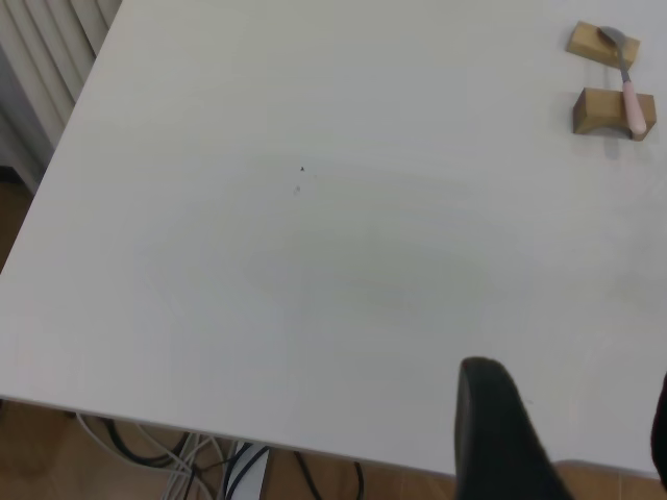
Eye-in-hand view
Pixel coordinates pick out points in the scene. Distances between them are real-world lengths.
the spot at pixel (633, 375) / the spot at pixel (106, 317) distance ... 404 mm
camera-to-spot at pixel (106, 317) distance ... 502 mm
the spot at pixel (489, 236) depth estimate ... 536 mm
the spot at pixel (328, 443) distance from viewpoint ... 459 mm
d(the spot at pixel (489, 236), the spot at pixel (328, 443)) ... 215 mm
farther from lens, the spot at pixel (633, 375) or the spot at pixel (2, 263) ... the spot at pixel (2, 263)
